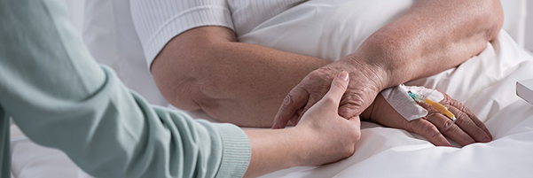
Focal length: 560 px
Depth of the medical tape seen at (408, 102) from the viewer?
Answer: 29.9 inches
